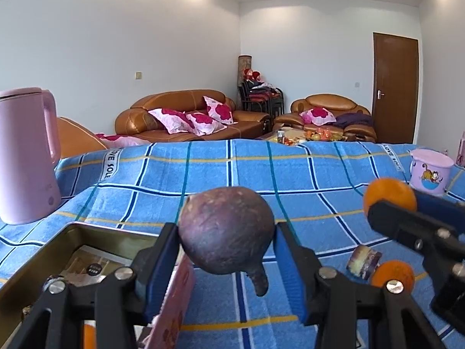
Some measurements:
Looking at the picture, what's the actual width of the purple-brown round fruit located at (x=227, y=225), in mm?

42mm or so.

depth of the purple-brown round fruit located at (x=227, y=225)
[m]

The purple-brown round fruit located at (x=227, y=225) sits about 0.100m away.

